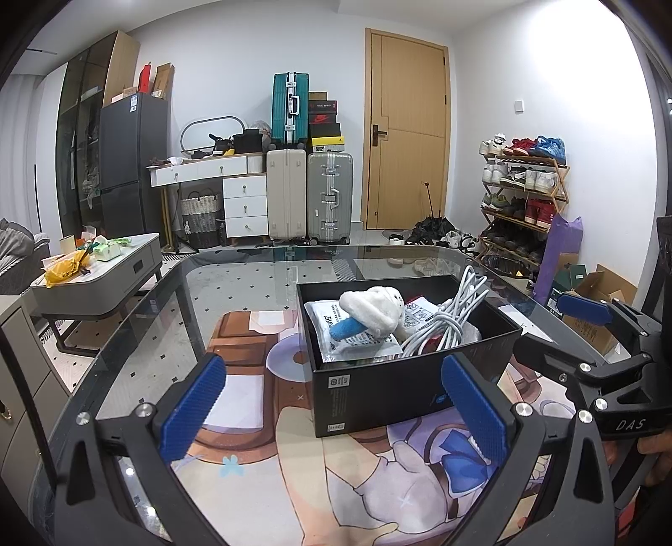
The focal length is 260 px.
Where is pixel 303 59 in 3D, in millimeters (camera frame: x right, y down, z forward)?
(-283, -2014, 1719)

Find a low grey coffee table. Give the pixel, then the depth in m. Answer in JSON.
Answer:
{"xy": [126, 269], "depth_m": 0.786}

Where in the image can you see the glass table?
(235, 285)

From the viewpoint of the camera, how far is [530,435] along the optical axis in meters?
0.043

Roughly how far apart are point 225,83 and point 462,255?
2.428m

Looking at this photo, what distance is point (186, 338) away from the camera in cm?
29.6

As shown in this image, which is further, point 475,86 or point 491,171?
point 475,86

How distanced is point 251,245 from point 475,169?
213.8 centimetres

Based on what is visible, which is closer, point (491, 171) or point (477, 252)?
point (491, 171)

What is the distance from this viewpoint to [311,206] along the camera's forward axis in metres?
1.900

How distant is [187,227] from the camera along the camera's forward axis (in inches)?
75.86

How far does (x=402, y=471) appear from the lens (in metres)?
0.139

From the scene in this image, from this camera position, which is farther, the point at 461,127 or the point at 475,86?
the point at 461,127

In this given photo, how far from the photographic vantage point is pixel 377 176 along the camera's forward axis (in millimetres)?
2335

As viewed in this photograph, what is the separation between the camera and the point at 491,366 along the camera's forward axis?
175mm

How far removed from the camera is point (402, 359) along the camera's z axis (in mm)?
147

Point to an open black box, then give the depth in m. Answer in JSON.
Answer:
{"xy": [403, 378], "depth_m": 0.153}

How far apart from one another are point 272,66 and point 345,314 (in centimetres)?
252.0

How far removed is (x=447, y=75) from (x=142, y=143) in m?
2.982

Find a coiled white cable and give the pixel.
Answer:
[445, 324]

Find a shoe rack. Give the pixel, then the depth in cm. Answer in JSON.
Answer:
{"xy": [521, 201], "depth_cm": 136.1}

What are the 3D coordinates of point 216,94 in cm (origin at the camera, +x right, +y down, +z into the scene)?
(-107.9, -167.9, 171.8)
